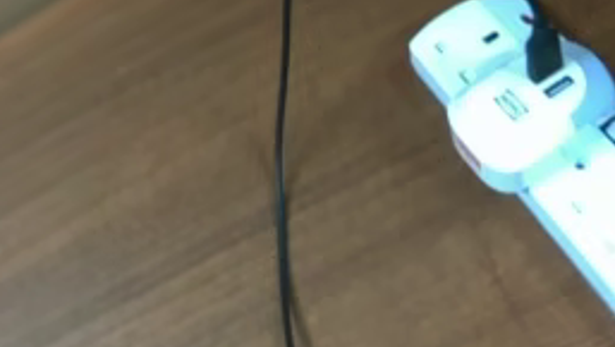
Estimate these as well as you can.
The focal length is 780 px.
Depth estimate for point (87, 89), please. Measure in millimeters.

Roughly 490mm.

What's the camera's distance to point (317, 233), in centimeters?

Roughly 41.2cm.

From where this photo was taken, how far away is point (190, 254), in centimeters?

Roughly 42.4cm.

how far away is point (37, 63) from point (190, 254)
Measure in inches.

Roughly 7.4in.

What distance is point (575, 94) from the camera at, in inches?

Roughly 13.7in.

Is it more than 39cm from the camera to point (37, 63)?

Yes.

